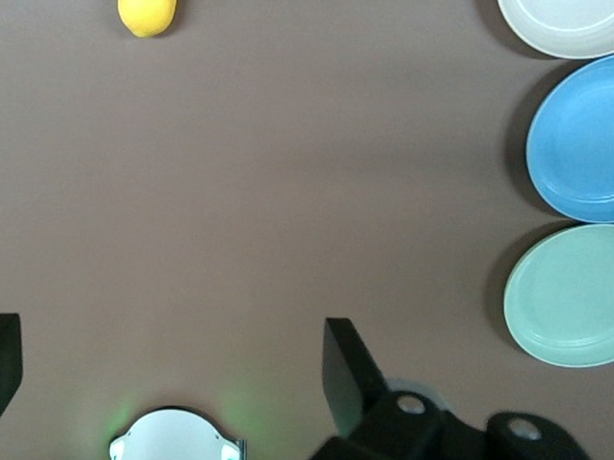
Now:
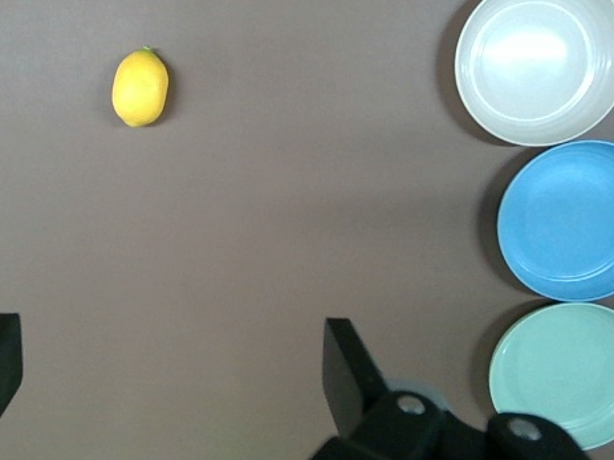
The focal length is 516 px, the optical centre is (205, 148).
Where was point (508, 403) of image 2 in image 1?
[521, 320]
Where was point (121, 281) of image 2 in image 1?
[132, 200]
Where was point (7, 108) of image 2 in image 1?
[6, 18]
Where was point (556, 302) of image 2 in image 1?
[581, 224]
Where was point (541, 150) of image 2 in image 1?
[584, 63]
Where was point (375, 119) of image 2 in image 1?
[403, 30]
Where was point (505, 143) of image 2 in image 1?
[545, 56]
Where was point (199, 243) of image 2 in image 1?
[212, 161]
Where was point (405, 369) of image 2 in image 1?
[419, 288]
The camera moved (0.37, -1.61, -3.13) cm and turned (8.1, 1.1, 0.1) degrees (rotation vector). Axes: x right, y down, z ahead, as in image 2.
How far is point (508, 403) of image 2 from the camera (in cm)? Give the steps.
Same point in image 1: (521, 320)
Lens distortion: small
With the camera's turn undone = (521, 320) rotated by (-8.1, -1.1, -0.1) degrees = (526, 402)
Disparity in x = 526 - 508 = 18 px
Pixels from centre = 526 - 205 = 321 px
Depth = (focal length × move right - pixels from centre × move ahead) / disparity = (516 × 0.37 - 321 × (-3.13)) / 18 = (190.92 - (-1004.73)) / 18 = 1195.65 / 18 = 66.4 cm
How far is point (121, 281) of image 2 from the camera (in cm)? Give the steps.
Same point in image 1: (132, 200)
Lens distortion: small
With the camera's turn undone = (132, 200) rotated by (-8.1, -1.1, -0.1) degrees = (120, 276)
Disparity in y = 276 - 281 = -5 px, too small to triangulate
Depth ≈ 66.1 cm
